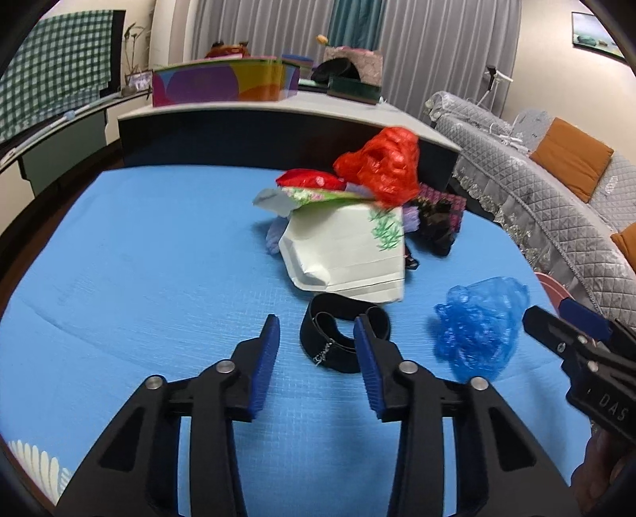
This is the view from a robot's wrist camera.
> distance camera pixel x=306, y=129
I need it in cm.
30.0
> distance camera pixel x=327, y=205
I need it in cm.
18.2
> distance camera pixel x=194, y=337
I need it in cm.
14.6
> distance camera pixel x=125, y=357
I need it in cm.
12.0
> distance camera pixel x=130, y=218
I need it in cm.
22.5
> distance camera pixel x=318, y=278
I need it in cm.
17.3
